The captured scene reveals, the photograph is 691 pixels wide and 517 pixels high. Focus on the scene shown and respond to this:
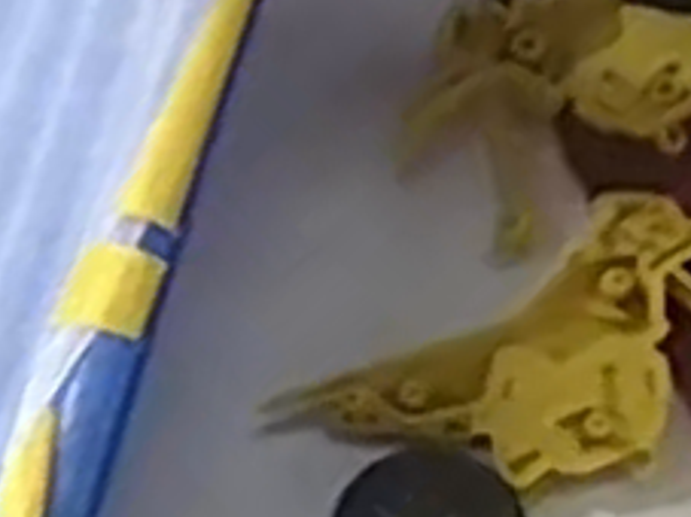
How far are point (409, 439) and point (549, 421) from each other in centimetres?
2.8

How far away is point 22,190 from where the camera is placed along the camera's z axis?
0.373m

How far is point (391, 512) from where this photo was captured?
384mm

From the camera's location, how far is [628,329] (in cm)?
40.0

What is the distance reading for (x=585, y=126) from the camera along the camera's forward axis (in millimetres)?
411

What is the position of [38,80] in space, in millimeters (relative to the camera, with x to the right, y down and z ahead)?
(-62, -36, 382)

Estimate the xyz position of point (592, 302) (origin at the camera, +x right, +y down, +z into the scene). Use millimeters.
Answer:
(50, 9, 401)

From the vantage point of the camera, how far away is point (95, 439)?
324mm

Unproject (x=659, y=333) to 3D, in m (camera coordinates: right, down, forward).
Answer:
(0.063, 0.015, 0.396)

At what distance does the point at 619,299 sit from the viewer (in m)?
0.400

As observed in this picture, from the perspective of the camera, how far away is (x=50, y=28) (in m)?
0.386

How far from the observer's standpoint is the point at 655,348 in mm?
395

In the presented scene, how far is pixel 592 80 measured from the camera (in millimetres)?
414
